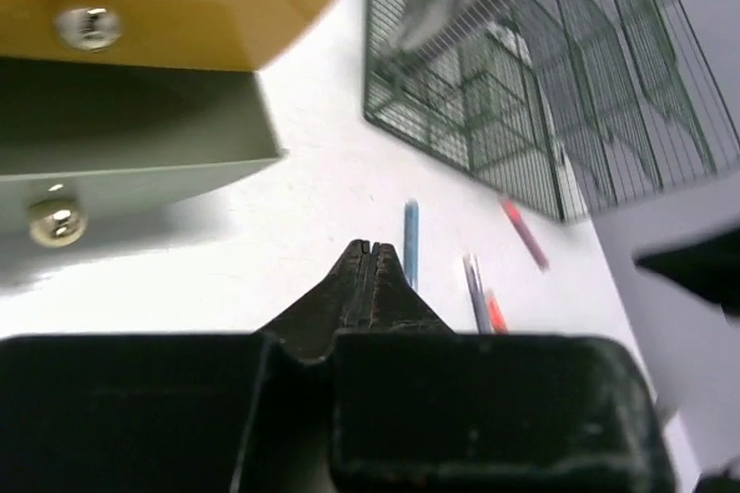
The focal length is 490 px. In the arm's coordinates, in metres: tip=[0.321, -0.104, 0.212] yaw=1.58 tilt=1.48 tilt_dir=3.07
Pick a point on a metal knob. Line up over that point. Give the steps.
Metal knob: at (56, 221)
Where the gripper would land: (135, 365)
Gap right in the picture: about -0.069 m
Gap up in the picture: about 0.039 m
Picture right, in the arm's axes = (cos(yaw), sin(yaw)) = (cos(1.58), sin(1.58)) = (-0.009, 1.000)
Picture up, in the arm's axes = (-sin(yaw), cos(yaw)) = (-1.000, -0.009)
Move = gap right * picture right + gap up * picture up = -0.069 * (-0.009, 1.000) + 0.039 * (-1.000, -0.009) = (-0.038, -0.069) m
New position = tip + move = (0.321, -0.104) + (-0.038, -0.069) = (0.283, -0.173) m
Distance to move = sqrt((-0.038)^2 + (-0.069)^2) = 0.079 m
Lined up to begin with (within 0.02 m)? 0.079 >= 0.02, so no
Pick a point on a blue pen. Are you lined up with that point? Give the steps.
Blue pen: at (412, 209)
Where the gripper would land: (135, 365)
Gap right in the picture: about 0.213 m
Gap up in the picture: about 0.188 m
Picture right, in the arm's axes = (cos(yaw), sin(yaw)) = (cos(1.58), sin(1.58)) = (-0.009, 1.000)
Picture up, in the arm's axes = (-sin(yaw), cos(yaw)) = (-1.000, -0.009)
Move = gap right * picture right + gap up * picture up = 0.213 * (-0.009, 1.000) + 0.188 * (-1.000, -0.009) = (-0.190, 0.211) m
New position = tip + move = (0.321, -0.104) + (-0.190, 0.211) = (0.131, 0.107) m
Distance to move = sqrt((-0.190)^2 + 0.211^2) = 0.284 m
Lined up (within 0.02 m)? 0.284 >= 0.02, so no
